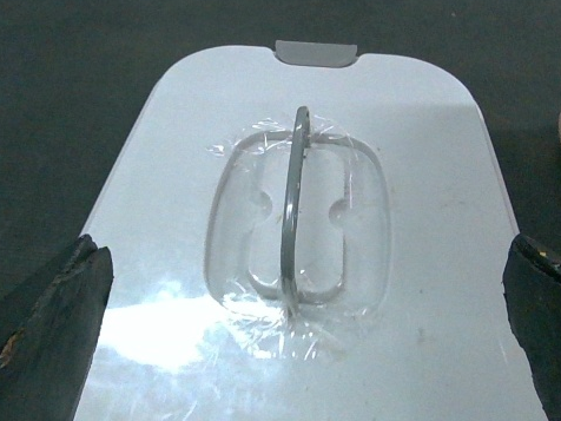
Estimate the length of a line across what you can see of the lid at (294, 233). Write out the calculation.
True size ≈ 21.6 cm
Opposite edges: (87, 233), (516, 233)
Apparent size = 516 − 87 = 429 px
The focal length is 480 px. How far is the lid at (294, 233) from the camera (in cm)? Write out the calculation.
Distance = focal length × true size ÷ apparent size = 480 × 21.6 ÷ 429 = 24.2 cm
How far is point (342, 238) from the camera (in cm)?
23.6
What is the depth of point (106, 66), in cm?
42.0
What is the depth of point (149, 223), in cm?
24.7
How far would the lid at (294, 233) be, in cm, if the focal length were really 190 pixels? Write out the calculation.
Distance = focal length × true size ÷ apparent size = 190 × 21.6 ÷ 429 = 9.6 cm
